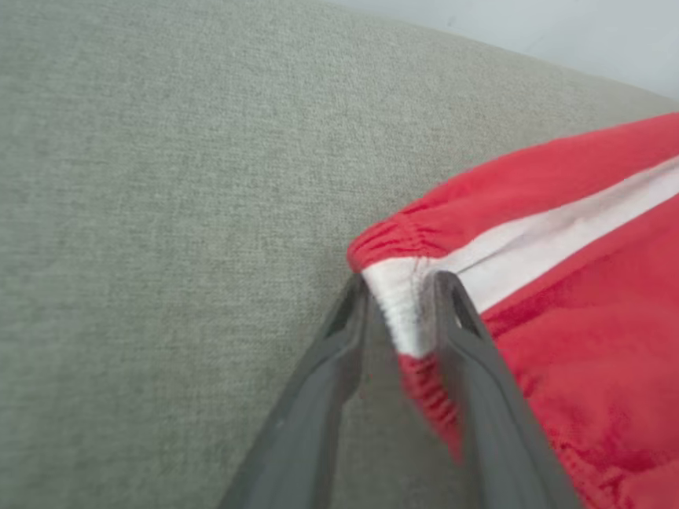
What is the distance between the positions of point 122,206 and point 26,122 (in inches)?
1.63

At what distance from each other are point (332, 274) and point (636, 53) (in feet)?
1.67

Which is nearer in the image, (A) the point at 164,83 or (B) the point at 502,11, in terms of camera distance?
(A) the point at 164,83

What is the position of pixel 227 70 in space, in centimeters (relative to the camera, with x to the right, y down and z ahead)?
(-4.2, -7.0, 15.0)

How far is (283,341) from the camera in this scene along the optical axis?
0.11 metres

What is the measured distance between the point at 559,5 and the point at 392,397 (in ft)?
1.41

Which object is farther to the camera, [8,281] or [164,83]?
[164,83]

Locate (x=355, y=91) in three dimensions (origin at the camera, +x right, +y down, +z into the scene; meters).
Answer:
(0.007, -0.068, 0.160)

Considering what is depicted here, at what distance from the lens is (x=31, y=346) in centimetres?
9.6

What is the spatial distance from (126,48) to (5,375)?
11.3 centimetres

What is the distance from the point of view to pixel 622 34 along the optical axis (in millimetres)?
373

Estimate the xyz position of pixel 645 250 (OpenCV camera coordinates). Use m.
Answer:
(0.124, -0.001, 0.140)

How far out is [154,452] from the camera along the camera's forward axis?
0.297 ft

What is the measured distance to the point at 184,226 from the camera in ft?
0.38

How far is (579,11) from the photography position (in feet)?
1.15

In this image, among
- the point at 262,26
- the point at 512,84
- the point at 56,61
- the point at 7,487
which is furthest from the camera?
the point at 512,84

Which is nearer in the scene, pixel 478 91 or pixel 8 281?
pixel 8 281

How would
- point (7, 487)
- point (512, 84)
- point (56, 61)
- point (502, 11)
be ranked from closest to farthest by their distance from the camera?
1. point (7, 487)
2. point (56, 61)
3. point (512, 84)
4. point (502, 11)

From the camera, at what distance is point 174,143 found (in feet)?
0.42

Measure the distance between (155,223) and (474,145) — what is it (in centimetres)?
12.4

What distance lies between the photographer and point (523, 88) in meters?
0.20

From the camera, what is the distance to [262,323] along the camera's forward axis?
107 millimetres
